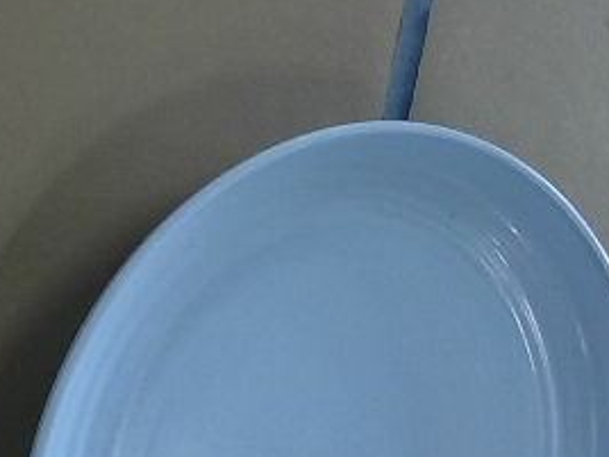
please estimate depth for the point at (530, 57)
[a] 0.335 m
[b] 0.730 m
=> a
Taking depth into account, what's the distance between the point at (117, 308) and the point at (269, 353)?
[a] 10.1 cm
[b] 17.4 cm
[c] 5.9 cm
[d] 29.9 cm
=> c
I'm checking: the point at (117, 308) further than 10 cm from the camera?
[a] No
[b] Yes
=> b
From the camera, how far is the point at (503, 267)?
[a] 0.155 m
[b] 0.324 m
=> b
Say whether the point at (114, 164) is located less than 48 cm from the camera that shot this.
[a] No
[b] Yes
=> b
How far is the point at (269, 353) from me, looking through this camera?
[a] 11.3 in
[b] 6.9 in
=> a
